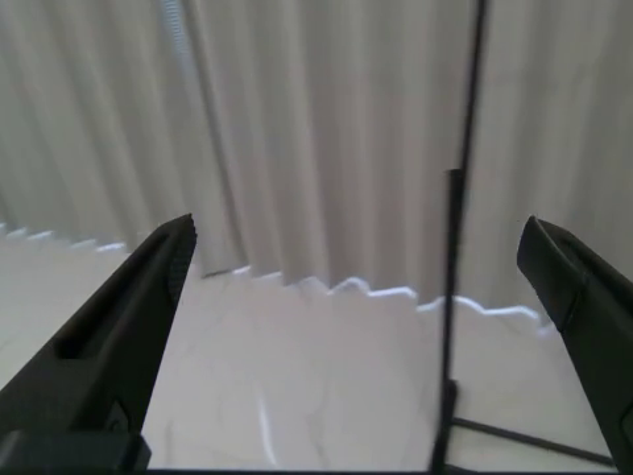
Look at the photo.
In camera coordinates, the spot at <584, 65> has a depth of 108 cm.
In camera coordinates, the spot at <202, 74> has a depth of 147 cm.
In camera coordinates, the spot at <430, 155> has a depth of 136 cm.
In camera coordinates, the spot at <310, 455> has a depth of 111 cm.
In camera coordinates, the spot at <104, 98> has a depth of 170 cm.
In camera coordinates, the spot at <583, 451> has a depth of 103 cm.
